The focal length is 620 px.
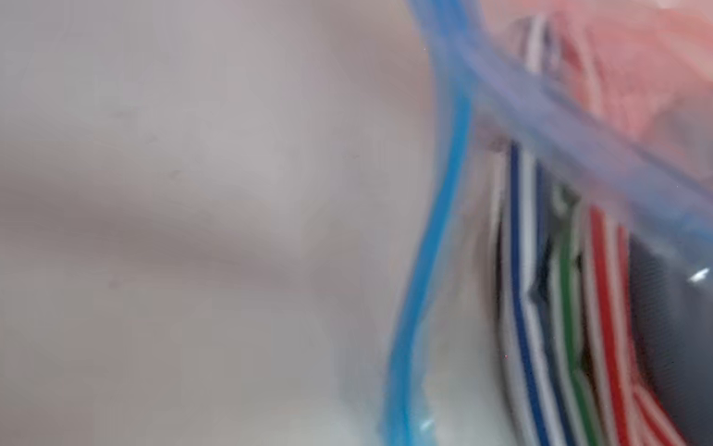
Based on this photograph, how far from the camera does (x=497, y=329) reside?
21.5 centimetres

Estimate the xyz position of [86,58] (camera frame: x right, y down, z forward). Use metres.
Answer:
(-0.061, -0.034, 0.172)

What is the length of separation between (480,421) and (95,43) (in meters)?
0.147

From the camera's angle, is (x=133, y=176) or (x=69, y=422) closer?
(x=69, y=422)

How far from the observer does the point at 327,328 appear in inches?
7.21

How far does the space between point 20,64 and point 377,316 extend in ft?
0.340

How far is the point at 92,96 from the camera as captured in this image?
0.170 m

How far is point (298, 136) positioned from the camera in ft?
0.655

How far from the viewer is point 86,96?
0.169m

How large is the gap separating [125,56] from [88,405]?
82 millimetres

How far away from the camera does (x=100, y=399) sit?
0.477 feet

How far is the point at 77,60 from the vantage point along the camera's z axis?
171 millimetres

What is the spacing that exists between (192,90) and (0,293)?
6.9 cm

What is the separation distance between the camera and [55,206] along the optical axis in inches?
6.13

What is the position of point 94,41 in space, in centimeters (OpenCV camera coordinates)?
(-6.0, -3.9, 17.5)

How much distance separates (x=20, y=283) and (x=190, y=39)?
78 mm

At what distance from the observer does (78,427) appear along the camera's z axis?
0.141m

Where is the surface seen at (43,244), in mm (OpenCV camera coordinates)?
(-65, 6, 151)

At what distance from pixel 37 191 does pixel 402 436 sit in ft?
0.357
